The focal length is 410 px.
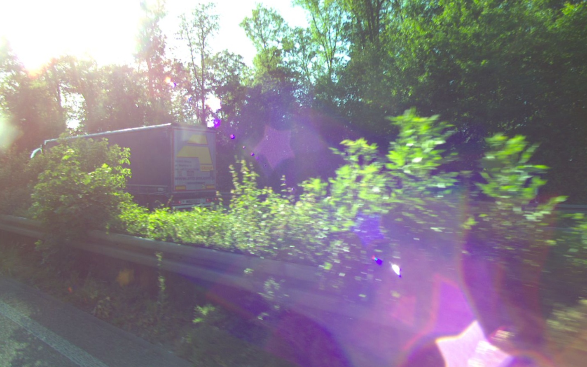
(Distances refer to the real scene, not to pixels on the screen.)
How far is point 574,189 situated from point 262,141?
17137mm

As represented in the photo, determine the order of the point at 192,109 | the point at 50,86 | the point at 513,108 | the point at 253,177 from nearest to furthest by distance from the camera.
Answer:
the point at 253,177 < the point at 513,108 < the point at 50,86 < the point at 192,109

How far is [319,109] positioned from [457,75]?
786 cm

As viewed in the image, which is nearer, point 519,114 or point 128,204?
point 128,204

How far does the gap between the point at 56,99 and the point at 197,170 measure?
5003cm

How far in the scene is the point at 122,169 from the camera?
10273 mm

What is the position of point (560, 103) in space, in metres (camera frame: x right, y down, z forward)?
(9.97, -2.92, 15.90)

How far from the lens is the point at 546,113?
18143 mm

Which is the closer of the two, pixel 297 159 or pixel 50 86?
pixel 297 159

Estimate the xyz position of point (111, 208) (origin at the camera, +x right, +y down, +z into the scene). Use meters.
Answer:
(-2.59, 0.34, 5.71)

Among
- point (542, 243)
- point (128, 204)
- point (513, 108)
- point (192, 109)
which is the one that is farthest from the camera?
point (192, 109)

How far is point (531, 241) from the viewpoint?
2.39 metres

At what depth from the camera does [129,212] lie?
6.15 m

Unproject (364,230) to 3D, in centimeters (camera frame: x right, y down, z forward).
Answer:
(236, 152, 1404)

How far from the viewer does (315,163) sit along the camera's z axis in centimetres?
2372

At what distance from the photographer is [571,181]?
16334 millimetres

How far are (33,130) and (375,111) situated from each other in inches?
2030

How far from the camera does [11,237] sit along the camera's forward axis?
34.3ft

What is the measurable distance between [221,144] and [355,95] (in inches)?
342

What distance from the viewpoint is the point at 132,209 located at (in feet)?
20.9

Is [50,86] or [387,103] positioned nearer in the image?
[387,103]

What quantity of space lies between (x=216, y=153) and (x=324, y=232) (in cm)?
598

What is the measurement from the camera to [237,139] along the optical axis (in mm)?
17707
